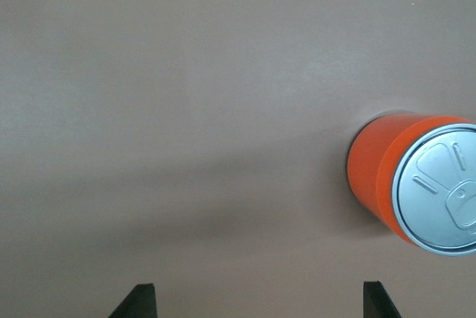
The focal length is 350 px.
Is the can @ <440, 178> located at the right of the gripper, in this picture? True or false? True.
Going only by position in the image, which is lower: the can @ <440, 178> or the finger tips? In the image, the finger tips appear lower than the can @ <440, 178>.
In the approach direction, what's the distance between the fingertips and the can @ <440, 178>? For the fingertips to be even with the can @ <440, 178>, the arm must advance 0.264 meters.
